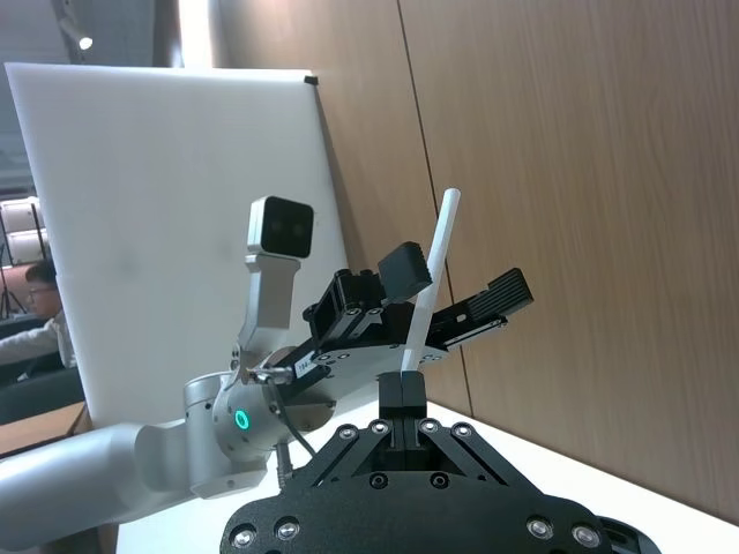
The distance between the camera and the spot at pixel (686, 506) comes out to 43.4 cm.
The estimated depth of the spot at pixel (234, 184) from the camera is 86.6 cm.
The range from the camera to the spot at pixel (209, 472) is 33.2 cm.
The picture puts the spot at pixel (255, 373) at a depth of 26.1 cm.
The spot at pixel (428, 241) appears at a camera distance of 71.8 cm.
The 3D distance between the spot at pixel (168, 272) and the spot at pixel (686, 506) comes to 79.7 cm.
